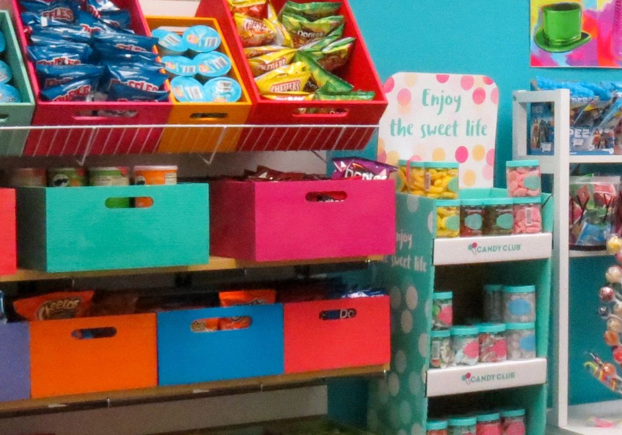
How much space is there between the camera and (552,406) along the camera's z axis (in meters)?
3.60

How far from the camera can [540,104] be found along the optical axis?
359cm

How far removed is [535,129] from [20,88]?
1.66 meters

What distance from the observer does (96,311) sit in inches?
111

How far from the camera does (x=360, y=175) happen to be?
310 centimetres

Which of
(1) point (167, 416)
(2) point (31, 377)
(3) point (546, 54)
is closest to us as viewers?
(2) point (31, 377)

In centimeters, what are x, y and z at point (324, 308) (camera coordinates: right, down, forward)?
(3, 23, 298)

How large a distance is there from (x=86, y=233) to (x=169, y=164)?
0.57 meters

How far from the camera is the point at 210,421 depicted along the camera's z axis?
323 cm

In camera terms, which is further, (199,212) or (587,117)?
(587,117)

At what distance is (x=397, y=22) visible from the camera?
3.53 m

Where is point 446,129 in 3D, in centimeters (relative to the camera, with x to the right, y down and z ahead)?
(41, -26, 354)

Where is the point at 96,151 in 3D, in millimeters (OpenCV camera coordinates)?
(-519, -160, 2806)

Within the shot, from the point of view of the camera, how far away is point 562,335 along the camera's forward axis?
353cm

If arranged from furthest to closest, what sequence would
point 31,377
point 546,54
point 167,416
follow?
point 546,54, point 167,416, point 31,377

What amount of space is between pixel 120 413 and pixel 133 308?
1.34 ft

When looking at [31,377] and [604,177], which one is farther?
[604,177]

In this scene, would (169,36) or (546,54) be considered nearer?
(169,36)

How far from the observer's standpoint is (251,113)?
2.84m

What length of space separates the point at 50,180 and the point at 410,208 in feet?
3.36

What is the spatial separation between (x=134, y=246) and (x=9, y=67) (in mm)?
507

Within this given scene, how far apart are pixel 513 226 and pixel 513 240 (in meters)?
0.07

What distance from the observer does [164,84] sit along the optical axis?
2705 millimetres
